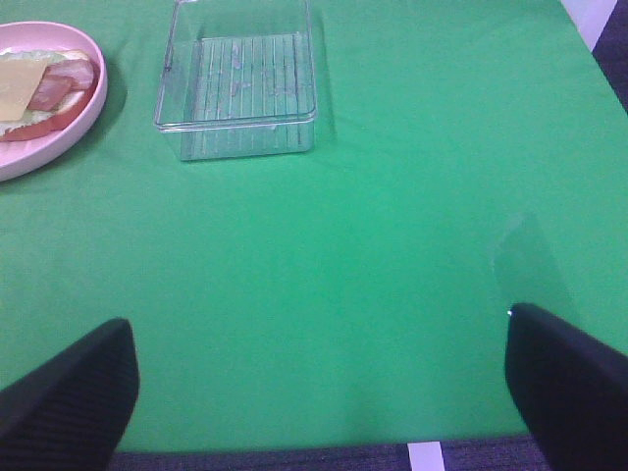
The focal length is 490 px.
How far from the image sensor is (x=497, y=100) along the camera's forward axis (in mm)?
456

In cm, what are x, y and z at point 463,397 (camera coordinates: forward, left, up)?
(30.9, -9.3, -11.3)

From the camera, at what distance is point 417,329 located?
336 millimetres

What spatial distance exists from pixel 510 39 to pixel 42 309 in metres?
0.489

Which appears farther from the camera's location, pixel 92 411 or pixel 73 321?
pixel 73 321

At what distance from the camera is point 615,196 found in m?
0.389

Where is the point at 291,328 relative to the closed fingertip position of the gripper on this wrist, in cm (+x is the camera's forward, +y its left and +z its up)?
(22.0, 1.6, -4.5)

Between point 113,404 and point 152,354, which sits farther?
point 152,354

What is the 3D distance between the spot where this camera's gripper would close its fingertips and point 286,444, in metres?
0.208

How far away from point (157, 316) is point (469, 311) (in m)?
0.219

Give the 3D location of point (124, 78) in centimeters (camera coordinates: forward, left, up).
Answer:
(50.0, 19.2, 14.2)

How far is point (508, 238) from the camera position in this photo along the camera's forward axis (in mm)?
372

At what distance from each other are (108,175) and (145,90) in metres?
0.108

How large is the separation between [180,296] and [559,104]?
0.369 metres

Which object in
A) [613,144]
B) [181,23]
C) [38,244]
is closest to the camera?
[38,244]

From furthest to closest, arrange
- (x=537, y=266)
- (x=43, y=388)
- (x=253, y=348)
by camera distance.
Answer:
(x=537, y=266) → (x=253, y=348) → (x=43, y=388)

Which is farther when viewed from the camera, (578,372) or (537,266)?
(537,266)

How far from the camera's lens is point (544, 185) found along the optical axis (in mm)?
398

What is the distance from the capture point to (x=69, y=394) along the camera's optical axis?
0.296 ft

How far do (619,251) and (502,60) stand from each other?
0.223 m

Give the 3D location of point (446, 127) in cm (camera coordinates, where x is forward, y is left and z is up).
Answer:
(44.0, -11.8, 8.1)

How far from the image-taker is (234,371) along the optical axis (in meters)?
0.326

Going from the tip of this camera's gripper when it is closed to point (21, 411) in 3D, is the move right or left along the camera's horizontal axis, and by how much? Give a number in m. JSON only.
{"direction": "left", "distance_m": 0.047}

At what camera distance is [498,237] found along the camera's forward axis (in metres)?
0.373

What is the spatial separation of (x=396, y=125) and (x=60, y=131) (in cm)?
30.4

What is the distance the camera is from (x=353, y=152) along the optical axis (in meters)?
0.429

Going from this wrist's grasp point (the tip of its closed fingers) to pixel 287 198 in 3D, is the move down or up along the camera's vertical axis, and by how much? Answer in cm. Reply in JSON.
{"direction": "up", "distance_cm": 4.7}
